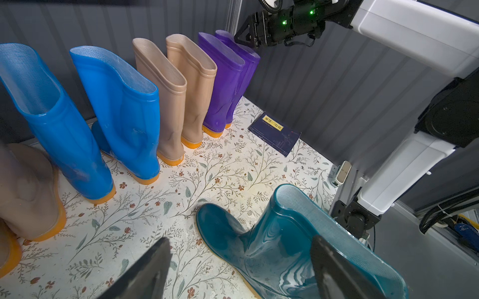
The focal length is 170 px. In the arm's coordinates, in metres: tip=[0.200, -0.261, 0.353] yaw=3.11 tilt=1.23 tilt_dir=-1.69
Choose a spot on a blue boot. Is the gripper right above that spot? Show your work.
Blue boot: at (122, 94)
Where the gripper would land: (198, 294)
Error right in the image ≈ -0.181 m
Error up in the image ≈ 0.227 m
Image right, in the arm's axes = (cos(yaw), sin(yaw)) = (cos(3.11), sin(3.11)) = (-1.000, 0.032)
Image up, in the arm's axes = (-sin(yaw), cos(yaw)) = (-0.032, -1.000)
Move = error right · image right + error up · image up = -0.181 · (-1.000, 0.032) + 0.227 · (-0.032, -1.000) = (0.174, -0.233) m
Goal = tip + move = (0.200, -0.261) + (0.174, -0.233) = (0.374, -0.494) m
Length of the move = √(0.174² + (-0.233)²) = 0.291 m
Lined up (within 0.02 m)? 0.291 ≥ 0.02, so no
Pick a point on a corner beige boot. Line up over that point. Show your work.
Corner beige boot: at (190, 59)
Where the gripper would land: (198, 294)
Error right in the image ≈ -0.097 m
Error up in the image ≈ 0.368 m
Image right, in the arm's axes = (cos(yaw), sin(yaw)) = (cos(3.11), sin(3.11)) = (-1.000, 0.032)
Image up, in the arm's axes = (-sin(yaw), cos(yaw)) = (-0.032, -1.000)
Move = error right · image right + error up · image up = -0.097 · (-1.000, 0.032) + 0.368 · (-0.032, -1.000) = (0.085, -0.371) m
Goal = tip + move = (0.200, -0.261) + (0.085, -0.371) = (0.285, -0.632) m
Length of the move = √(0.085² + (-0.371)²) = 0.381 m
Lined up to begin with (within 0.02 m)? 0.381 ≥ 0.02, so no
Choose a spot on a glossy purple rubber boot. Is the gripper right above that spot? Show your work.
Glossy purple rubber boot: at (230, 63)
Where the gripper would land: (198, 294)
Error right in the image ≈ -0.006 m (as if seen from straight overhead; perspective puts the point's pixel right of the landing spot)
Error up in the image ≈ 0.400 m
Image right, in the arm's axes = (cos(yaw), sin(yaw)) = (cos(3.11), sin(3.11)) = (-1.000, 0.032)
Image up, in the arm's axes = (-sin(yaw), cos(yaw)) = (-0.032, -1.000)
Move = error right · image right + error up · image up = -0.006 · (-1.000, 0.032) + 0.400 · (-0.032, -1.000) = (-0.007, -0.400) m
Goal = tip + move = (0.200, -0.261) + (-0.007, -0.400) = (0.193, -0.661) m
Length of the move = √((-0.007)² + (-0.400)²) = 0.400 m
Lined up (within 0.02 m)? 0.400 ≥ 0.02, so no
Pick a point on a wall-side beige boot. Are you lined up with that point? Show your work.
Wall-side beige boot: at (155, 67)
Where the gripper would land: (198, 294)
Error right in the image ≈ -0.143 m
Error up in the image ≈ 0.286 m
Image right, in the arm's axes = (cos(yaw), sin(yaw)) = (cos(3.11), sin(3.11)) = (-1.000, 0.032)
Image up, in the arm's axes = (-sin(yaw), cos(yaw)) = (-0.032, -1.000)
Move = error right · image right + error up · image up = -0.143 · (-1.000, 0.032) + 0.286 · (-0.032, -1.000) = (0.134, -0.291) m
Goal = tip + move = (0.200, -0.261) + (0.134, -0.291) = (0.334, -0.552) m
Length of the move = √(0.134² + (-0.291)²) = 0.320 m
Lined up (within 0.02 m)? 0.320 ≥ 0.02, so no
